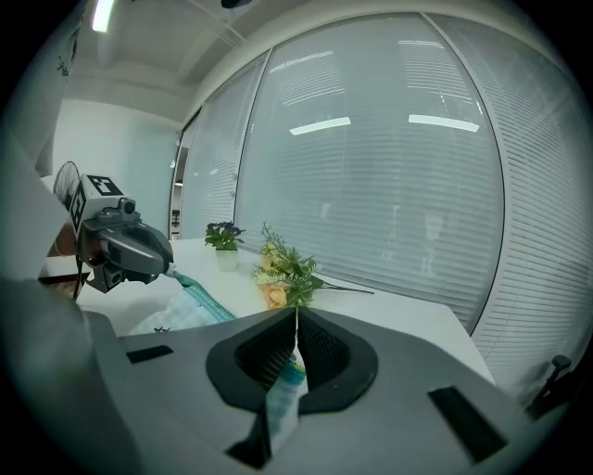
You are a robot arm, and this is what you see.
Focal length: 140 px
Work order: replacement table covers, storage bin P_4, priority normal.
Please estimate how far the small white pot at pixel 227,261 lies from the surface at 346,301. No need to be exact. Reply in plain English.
The real-world distance between the small white pot at pixel 227,261 and the surface at 346,301 is approximately 13 in.
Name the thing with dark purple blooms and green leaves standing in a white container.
A potted plant
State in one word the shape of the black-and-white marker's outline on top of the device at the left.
Square
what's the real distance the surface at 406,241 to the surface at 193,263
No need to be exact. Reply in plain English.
Straight-line distance, the surface at 406,241 to the surface at 193,263: 27 in.
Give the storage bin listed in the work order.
P_4
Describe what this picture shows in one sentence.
A fisheye view past a dark gripper shows a white table with a potted plant, a bunch of flowers and some teal-edged cloth, with another robotic gripper on the left and glass panels with blinds behind.
